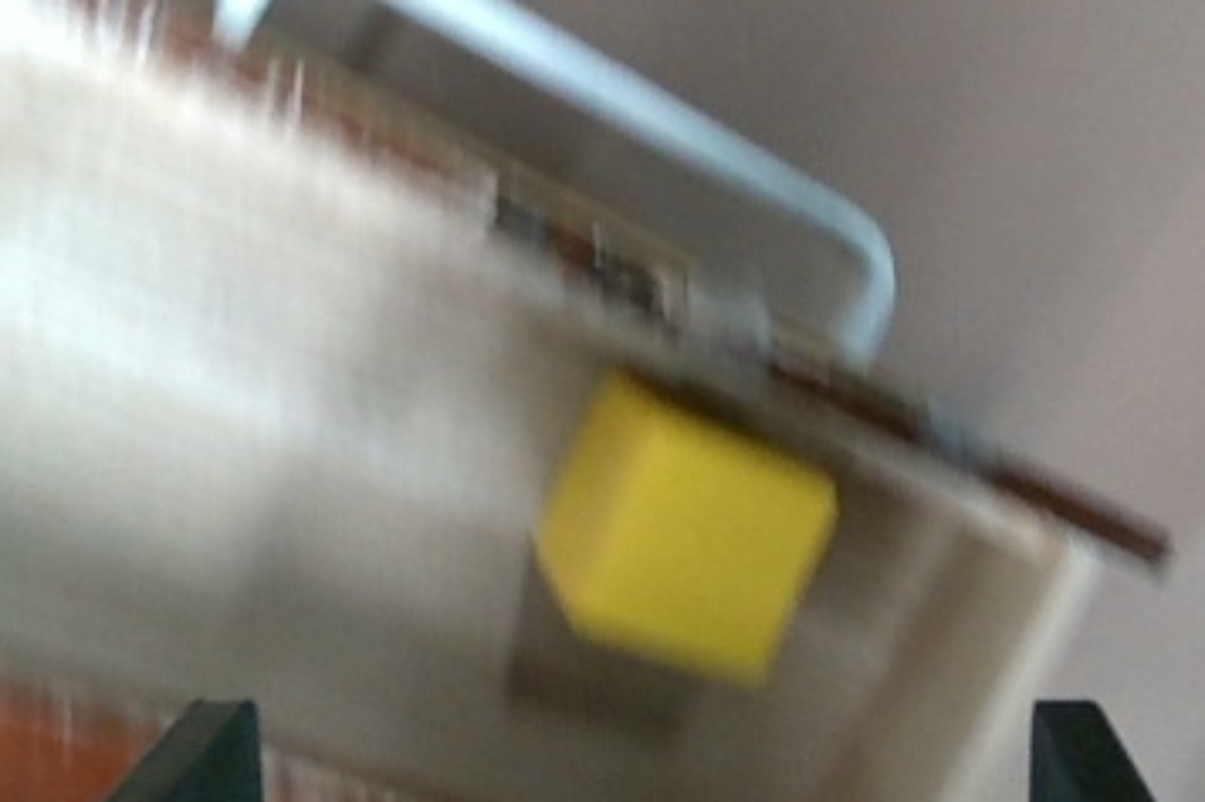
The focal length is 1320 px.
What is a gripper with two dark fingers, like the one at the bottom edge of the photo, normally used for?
It is normally used for grasping and picking up objects.
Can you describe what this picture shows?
It is a blurry, tilted close-up of a yellow block against a pale beige surface, with a light-coloured bent bar above it and dark gripper fingertips at the bottom corners.
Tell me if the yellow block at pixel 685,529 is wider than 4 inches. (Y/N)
N
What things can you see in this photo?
I can see a yellow block, a pale beige surface, a light bent bar, a reddish-brown strip, a patch of orange-red, and two dark gripper fingertips.
